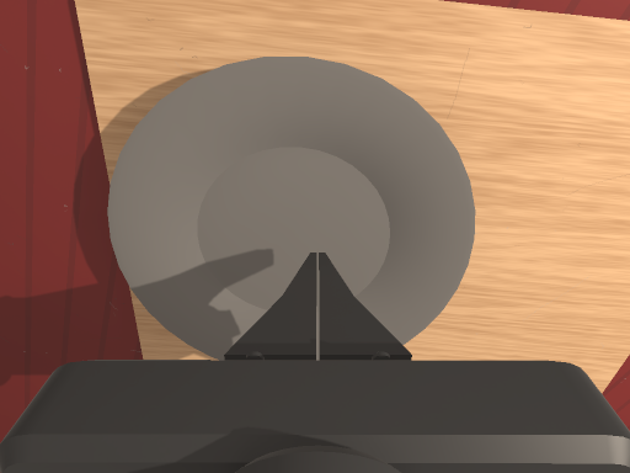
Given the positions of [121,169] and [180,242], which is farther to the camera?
[180,242]

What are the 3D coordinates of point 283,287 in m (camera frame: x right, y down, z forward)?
(-0.016, 0.026, 0.199)

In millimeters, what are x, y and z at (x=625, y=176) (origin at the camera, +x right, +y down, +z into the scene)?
(139, -27, 172)

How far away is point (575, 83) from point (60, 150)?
0.218 metres

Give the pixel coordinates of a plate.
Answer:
(286, 196)

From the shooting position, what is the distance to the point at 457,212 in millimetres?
166

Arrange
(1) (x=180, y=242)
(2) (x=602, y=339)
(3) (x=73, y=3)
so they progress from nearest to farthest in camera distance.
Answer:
1. (3) (x=73, y=3)
2. (1) (x=180, y=242)
3. (2) (x=602, y=339)

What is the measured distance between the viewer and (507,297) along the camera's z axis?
20.7 cm

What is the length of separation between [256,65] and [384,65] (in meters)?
0.050

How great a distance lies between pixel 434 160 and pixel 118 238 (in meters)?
0.141

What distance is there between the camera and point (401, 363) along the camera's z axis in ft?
0.316

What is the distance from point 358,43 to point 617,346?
0.743 ft

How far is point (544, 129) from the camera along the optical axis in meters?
0.162

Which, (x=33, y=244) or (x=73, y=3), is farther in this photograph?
(x=33, y=244)

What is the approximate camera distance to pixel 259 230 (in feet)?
0.596

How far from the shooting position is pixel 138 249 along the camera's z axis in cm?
17.6

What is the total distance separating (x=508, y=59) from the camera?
0.148 m

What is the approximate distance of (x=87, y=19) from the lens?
14.1cm
